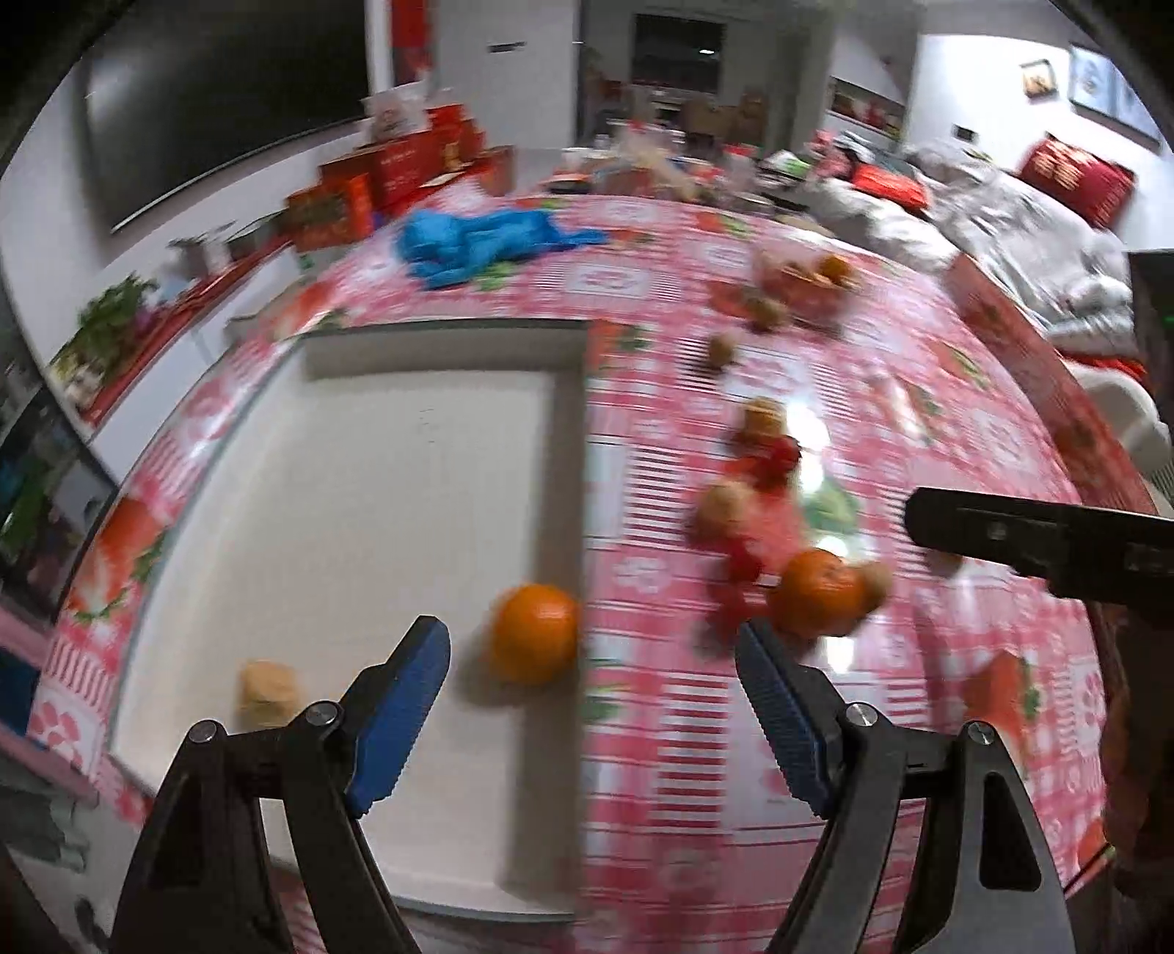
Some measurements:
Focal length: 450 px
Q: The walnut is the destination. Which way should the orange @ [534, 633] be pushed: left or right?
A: left
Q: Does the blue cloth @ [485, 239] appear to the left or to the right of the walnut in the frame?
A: right
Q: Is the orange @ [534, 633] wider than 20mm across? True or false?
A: true
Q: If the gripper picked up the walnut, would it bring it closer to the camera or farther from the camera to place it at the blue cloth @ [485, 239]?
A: farther
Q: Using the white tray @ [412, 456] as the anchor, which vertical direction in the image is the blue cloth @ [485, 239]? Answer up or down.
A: up
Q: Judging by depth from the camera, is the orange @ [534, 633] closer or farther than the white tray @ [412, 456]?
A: closer
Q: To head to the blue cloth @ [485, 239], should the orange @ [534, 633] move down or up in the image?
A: up
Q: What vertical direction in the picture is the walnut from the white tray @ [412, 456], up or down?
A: down
